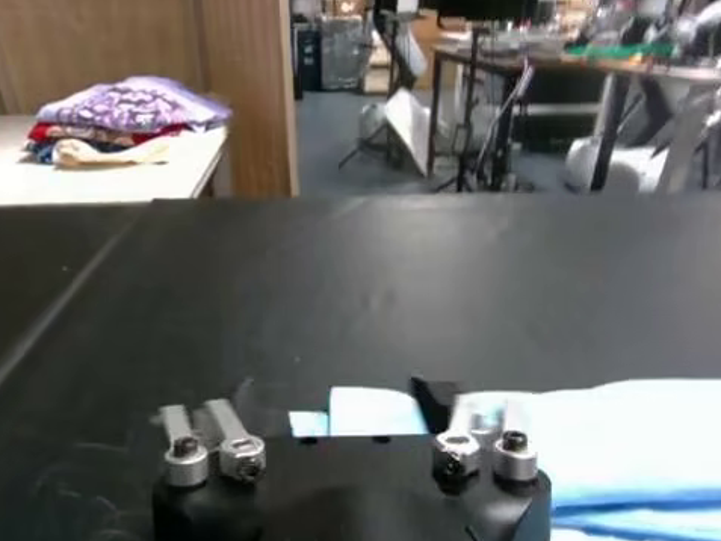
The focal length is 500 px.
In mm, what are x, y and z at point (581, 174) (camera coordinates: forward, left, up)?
(2879, -1218, 533)

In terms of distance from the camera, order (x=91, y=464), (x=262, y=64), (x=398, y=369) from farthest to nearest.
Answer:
1. (x=262, y=64)
2. (x=398, y=369)
3. (x=91, y=464)

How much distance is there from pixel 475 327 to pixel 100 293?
0.289 m

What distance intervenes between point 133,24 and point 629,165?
7.687 ft

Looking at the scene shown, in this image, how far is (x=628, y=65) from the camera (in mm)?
1622

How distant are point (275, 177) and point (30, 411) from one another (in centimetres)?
79.7

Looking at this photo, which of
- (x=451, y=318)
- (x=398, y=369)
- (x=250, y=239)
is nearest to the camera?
(x=398, y=369)

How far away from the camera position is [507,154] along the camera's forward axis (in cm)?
225.2

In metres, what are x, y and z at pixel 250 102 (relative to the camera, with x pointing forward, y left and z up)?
(1.009, 0.230, 0.347)

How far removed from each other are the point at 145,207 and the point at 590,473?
0.485 meters

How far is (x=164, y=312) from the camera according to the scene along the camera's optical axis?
359mm

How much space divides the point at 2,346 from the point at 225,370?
16.1 cm

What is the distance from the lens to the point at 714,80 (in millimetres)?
1396

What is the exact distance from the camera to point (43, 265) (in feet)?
1.378

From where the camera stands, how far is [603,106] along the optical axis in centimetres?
366.1

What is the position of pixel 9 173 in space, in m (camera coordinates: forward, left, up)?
(0.660, 0.499, 0.139)

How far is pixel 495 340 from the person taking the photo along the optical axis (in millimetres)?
343

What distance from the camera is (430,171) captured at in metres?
3.193

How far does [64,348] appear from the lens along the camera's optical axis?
0.317 meters

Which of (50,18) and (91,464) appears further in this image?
(50,18)

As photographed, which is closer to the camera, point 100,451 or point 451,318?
point 100,451

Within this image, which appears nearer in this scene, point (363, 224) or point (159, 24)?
point (363, 224)

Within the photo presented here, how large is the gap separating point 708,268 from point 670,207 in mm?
139
